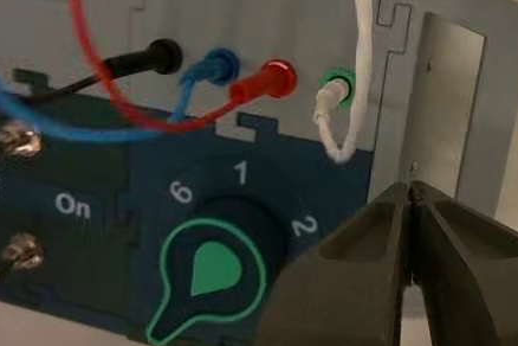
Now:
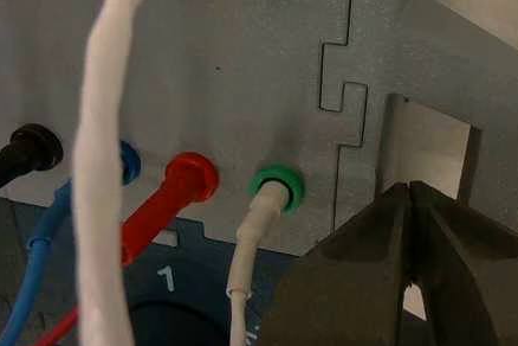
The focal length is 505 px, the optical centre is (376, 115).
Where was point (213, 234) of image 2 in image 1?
[284, 129]
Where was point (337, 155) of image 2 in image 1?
[386, 59]
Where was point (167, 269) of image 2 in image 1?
[242, 164]
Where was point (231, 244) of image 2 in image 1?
[296, 139]
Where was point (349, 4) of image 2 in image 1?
out of view
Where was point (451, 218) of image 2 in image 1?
on the gripper
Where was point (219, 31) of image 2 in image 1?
out of view
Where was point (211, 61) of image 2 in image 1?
out of view
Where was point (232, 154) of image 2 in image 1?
[309, 61]
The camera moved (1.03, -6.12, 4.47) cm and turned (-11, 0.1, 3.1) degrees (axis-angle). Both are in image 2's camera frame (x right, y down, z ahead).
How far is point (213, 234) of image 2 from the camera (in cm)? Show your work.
Same point in image 1: (284, 129)
Lens distortion: small
With the camera's turn undone = (284, 129) rotated by (11, -0.1, -3.1) degrees = (280, 36)
Disparity in y = 36 - 234 = -198 px
Pixels from centre = 36 - 115 = -79 px
Depth = (focal length × move down - pixels from centre × move ahead) / disparity = (505 × (-6.12) - (-79) × 4.47) / (-198) = (-3090.6 - (-353.13)) / (-198) = -2737.47 / (-198) = 13.8 cm
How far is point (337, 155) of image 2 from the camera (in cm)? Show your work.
Same point in image 1: (386, 59)
Lens distortion: small
With the camera's turn undone = (386, 59) rotated by (11, -0.1, -3.1) degrees = (380, -43)
Disparity in y = -43 - 155 = -198 px
Pixels from centre = -43 - 115 = -158 px
Depth = (focal length × move down - pixels from centre × move ahead) / disparity = (505 × (-6.12) - (-158) × 4.47) / (-198) = (-3090.6 - (-706.26)) / (-198) = -2384.34 / (-198) = 12.0 cm
